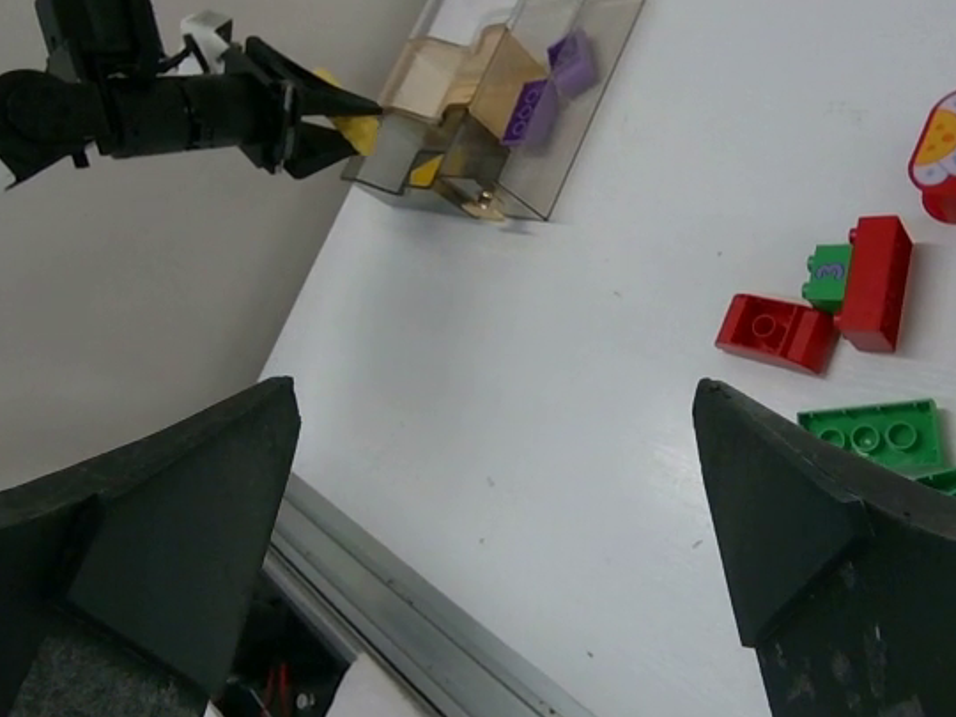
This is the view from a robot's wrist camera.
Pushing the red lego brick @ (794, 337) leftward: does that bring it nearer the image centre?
yes

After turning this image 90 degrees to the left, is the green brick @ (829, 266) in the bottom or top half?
top

